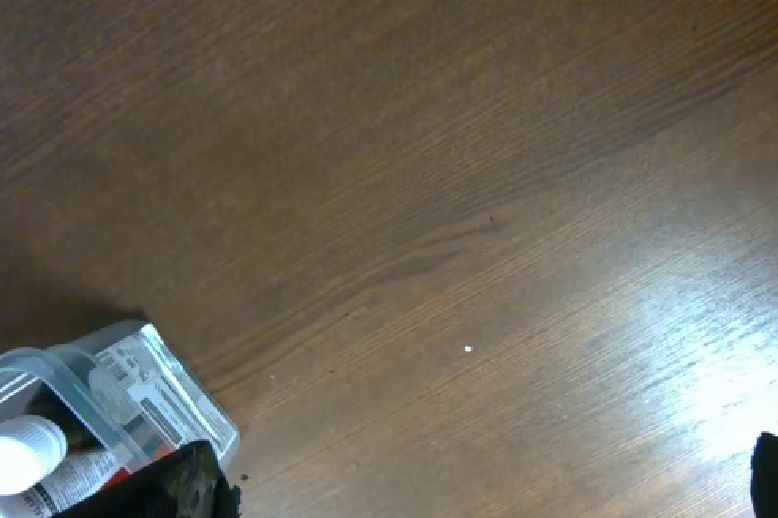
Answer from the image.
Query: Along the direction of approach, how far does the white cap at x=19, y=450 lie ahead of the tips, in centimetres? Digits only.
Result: 9.8
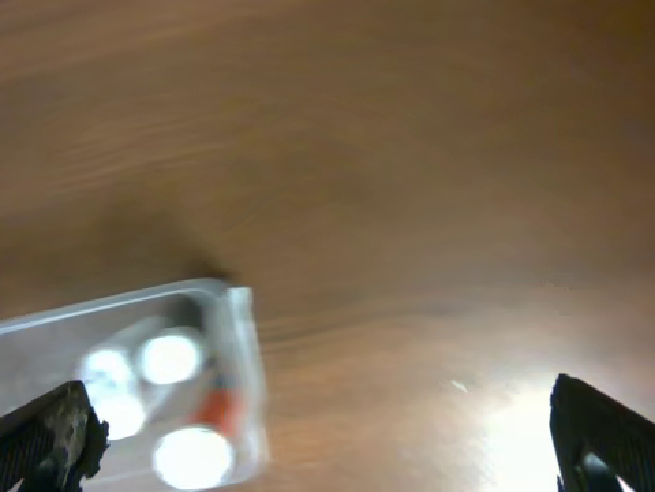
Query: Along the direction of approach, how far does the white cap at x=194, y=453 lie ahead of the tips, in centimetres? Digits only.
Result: 9.6
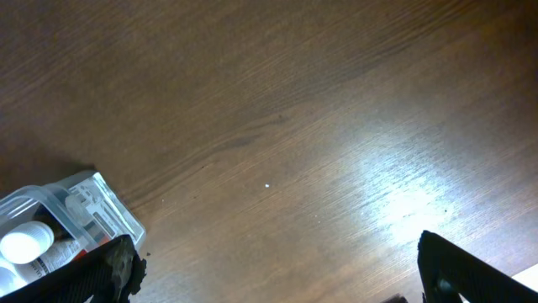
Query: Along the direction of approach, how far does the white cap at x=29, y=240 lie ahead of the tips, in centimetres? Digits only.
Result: 9.7
